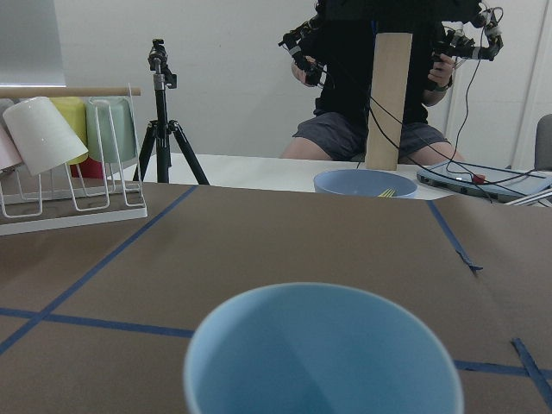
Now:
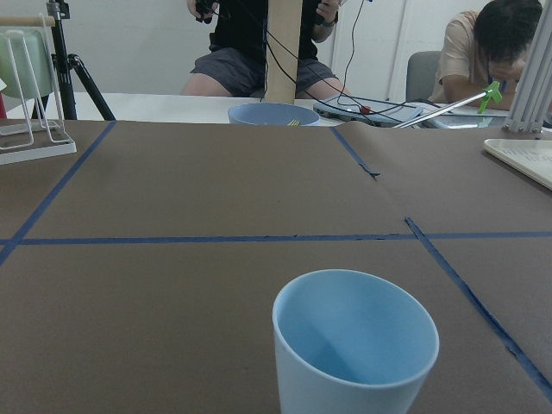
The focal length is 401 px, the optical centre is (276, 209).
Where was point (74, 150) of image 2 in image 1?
[145, 215]
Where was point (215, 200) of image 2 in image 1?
[265, 286]
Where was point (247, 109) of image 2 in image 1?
[336, 177]
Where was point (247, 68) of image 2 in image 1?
[349, 132]
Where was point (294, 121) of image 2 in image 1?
[388, 190]
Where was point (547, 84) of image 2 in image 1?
out of view
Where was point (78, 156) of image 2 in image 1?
[146, 222]
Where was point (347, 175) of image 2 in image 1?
[437, 266]
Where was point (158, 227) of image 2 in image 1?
[190, 315]
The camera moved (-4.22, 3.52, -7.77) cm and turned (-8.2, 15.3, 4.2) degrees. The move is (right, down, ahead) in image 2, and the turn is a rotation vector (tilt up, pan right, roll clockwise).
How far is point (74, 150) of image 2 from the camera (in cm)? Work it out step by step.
Same point in image 1: (145, 215)
Lens distortion: small
With the camera's turn undone = (145, 215) rotated by (8.2, -15.3, -4.2) degrees = (9, 169)
Shift in x = 9 − 74 = -65 px
Pixels from centre = 9 − 276 = -267 px
Depth = (focal length × move right − pixels from centre × move ahead) / shift = (401 × (-4.22) − (-267) × (-7.77)) / (-65) = (-1692.22 − 2074.59) / (-65) = -3766.81 / (-65) = 58.0 cm
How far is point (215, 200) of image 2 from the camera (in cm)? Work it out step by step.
Same point in image 1: (265, 286)
Lens distortion: small
With the camera's turn undone = (265, 286) rotated by (8.2, -15.3, -4.2) degrees = (159, 234)
Shift in x = 159 − 215 = -56 px
Pixels from centre = 159 − 276 = -117 px
Depth = (focal length × move right − pixels from centre × move ahead) / shift = (401 × (-4.22) − (-117) × (-7.77)) / (-56) = (-1692.22 − 909.09) / (-56) = -2601.31 / (-56) = 46.5 cm
